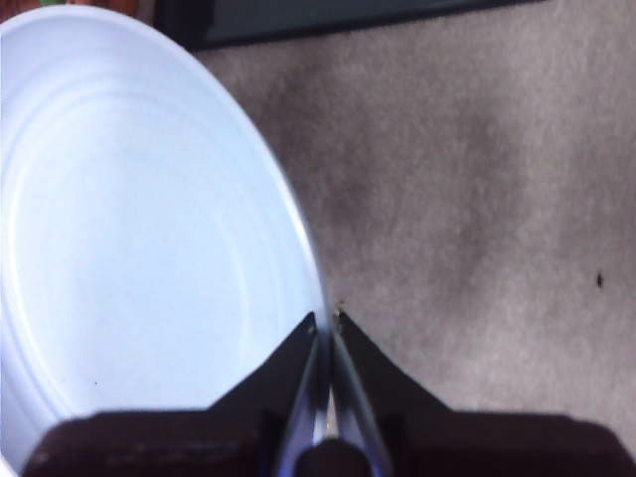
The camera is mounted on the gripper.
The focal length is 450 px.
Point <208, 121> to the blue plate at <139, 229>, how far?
About 54 millimetres

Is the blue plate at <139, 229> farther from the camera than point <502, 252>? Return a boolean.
False

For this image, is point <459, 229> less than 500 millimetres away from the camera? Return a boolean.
True

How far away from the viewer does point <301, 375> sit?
About 92 millimetres

